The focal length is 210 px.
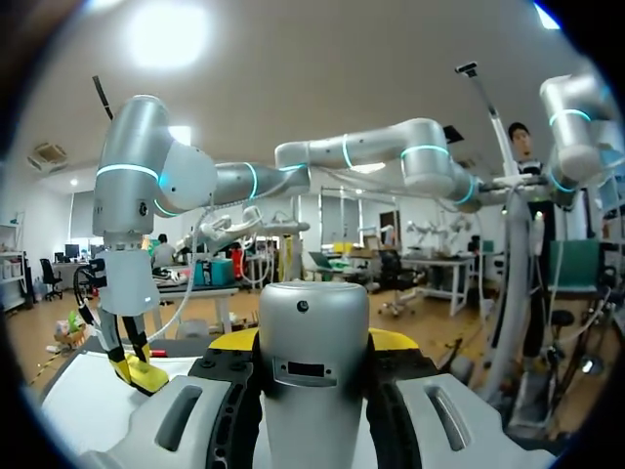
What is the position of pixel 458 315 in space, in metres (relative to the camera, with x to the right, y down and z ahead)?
(1.889, 0.981, 2.179)

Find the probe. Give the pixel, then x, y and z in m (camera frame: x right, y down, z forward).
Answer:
(312, 362), at (-0.002, 0.046, 0.069)

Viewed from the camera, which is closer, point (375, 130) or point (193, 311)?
point (375, 130)

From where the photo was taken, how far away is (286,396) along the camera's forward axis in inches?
2.69

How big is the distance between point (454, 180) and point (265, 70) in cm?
196.2

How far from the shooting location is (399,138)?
41.8 centimetres

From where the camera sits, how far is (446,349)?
1457 millimetres

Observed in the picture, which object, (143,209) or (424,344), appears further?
(424,344)

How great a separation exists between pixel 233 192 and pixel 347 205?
186.24 inches

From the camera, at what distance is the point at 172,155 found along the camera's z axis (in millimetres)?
223

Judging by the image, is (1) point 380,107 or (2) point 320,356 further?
(1) point 380,107

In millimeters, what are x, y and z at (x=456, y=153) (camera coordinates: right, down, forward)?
(2557, -1620, 2925)

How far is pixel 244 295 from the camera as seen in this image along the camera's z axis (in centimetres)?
380.0

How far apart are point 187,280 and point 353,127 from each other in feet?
8.97

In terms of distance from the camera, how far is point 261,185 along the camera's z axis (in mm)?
487

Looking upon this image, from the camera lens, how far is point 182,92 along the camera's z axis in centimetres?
141.1

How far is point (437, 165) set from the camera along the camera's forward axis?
15.08 inches

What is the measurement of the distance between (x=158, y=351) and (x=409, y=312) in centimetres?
293.6
